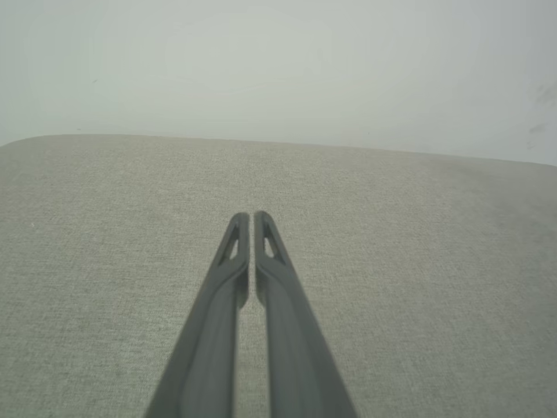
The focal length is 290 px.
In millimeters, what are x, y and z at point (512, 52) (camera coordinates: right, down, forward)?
(513, -343, 615)

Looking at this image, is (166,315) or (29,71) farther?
(29,71)

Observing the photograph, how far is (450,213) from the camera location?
0.345 m

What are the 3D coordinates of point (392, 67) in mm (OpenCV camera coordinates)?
(246, -306, 615)

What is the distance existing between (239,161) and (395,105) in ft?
1.465

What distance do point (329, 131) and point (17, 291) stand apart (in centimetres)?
63.4

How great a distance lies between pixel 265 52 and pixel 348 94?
0.205m

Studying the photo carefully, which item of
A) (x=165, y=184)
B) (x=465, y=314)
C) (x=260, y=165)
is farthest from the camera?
(x=260, y=165)

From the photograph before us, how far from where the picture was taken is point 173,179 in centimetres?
34.9

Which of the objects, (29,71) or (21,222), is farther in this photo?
(29,71)

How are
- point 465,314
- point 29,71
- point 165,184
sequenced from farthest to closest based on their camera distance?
point 29,71 > point 165,184 > point 465,314

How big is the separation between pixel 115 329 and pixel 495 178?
0.533 m

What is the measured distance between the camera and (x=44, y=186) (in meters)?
0.314

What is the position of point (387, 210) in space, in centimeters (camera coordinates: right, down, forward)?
(12.5, 0.1, 33.6)

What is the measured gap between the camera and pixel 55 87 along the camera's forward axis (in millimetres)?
580

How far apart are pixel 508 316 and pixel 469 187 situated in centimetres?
21.7

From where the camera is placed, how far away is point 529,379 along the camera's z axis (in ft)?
0.680

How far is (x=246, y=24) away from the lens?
21.40 inches

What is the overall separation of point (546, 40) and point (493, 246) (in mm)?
620

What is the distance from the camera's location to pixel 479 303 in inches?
9.77

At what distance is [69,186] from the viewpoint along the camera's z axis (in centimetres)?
31.7

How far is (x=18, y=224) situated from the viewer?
0.851 feet

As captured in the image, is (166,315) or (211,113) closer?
(166,315)
